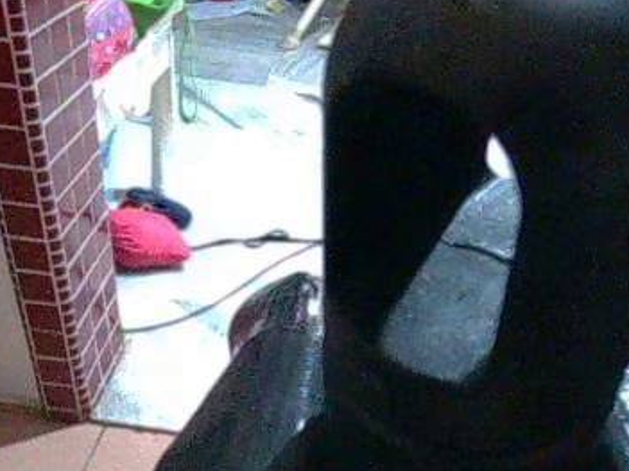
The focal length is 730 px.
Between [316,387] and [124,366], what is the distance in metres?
1.218

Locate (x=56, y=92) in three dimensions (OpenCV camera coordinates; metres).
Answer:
(-0.307, -0.170, 0.899)

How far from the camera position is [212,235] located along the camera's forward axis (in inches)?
61.22

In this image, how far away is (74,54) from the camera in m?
0.940

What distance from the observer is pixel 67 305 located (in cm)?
100.0

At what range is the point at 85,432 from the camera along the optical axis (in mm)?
1103

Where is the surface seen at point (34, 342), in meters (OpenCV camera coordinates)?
(-0.394, 0.153, 1.048)

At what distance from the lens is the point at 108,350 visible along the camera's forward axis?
1.167m

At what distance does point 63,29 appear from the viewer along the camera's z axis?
90.2 cm

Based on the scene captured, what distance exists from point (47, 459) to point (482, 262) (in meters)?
1.122

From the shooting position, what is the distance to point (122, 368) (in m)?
1.218

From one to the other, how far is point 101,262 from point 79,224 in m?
0.114

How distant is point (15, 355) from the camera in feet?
3.535

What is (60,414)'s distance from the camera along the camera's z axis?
44.31 inches

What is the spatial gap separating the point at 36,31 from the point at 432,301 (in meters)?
0.860

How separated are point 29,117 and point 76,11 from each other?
0.170m

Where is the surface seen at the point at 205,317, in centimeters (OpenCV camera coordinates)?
(-19.7, 15.1, 133.4)
